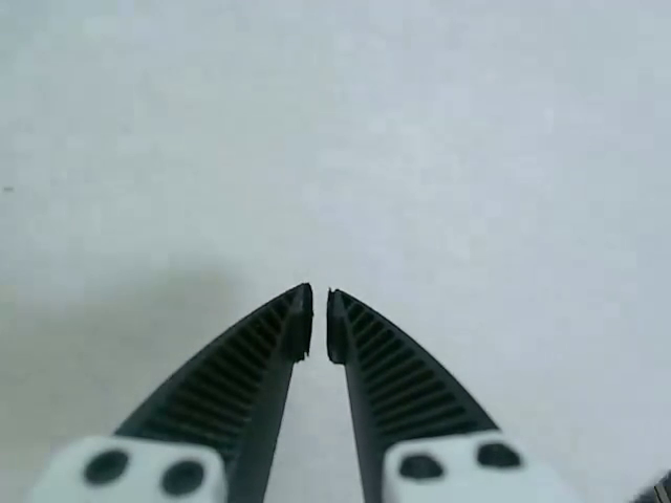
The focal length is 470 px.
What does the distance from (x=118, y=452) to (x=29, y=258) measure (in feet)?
0.346

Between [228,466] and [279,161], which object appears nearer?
[228,466]

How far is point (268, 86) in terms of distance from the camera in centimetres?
17.5

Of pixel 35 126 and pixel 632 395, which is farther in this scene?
pixel 632 395

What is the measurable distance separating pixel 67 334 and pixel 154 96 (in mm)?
85

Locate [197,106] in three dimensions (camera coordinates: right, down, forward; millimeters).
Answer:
(-52, -51, 167)

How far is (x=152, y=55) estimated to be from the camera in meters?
0.163

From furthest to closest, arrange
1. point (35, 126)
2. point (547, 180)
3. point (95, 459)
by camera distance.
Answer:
point (547, 180), point (35, 126), point (95, 459)

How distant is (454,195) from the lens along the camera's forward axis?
19.9 centimetres

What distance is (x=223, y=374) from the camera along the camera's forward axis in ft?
0.324

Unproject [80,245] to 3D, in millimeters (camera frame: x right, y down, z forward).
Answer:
(-87, -2, 157)

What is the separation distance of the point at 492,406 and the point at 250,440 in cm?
14.8

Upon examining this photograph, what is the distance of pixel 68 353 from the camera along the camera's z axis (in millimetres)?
155

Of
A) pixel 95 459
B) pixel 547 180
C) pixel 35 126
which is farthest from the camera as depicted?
pixel 547 180

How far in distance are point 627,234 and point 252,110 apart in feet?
0.608

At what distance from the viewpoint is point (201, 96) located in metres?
0.168

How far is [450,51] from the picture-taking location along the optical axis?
0.645ft

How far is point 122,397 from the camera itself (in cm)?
16.0

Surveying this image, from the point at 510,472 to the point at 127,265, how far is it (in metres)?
0.135

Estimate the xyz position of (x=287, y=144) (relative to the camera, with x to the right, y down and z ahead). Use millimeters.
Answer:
(-21, -40, 177)

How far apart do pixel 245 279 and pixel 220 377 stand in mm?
76

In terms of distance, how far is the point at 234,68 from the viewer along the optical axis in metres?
0.171

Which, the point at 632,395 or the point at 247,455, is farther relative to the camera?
the point at 632,395
